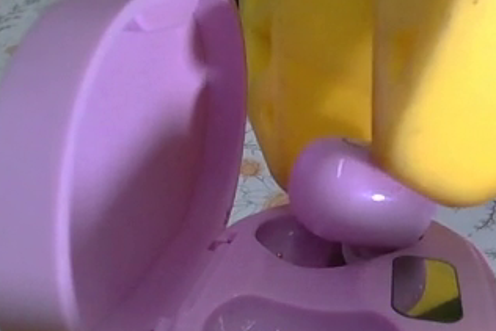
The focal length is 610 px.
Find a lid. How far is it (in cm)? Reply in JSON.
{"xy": [113, 137], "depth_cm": 7.1}
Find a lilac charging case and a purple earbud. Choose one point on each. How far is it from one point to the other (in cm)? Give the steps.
Lilac charging case: pixel (99, 168), depth ≈ 6.8 cm
Purple earbud: pixel (344, 196), depth ≈ 7.7 cm
Offset in the image plane ≈ 2.8 cm
Depth offset = 7.7 − 6.8 = 0.9 cm
Straight-line distance = √(offset in the image plane² + depth offset²) = √(2.8² + 0.9²) = 2.9 cm
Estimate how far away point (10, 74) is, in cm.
4.8
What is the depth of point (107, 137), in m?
0.070
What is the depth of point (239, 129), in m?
0.100
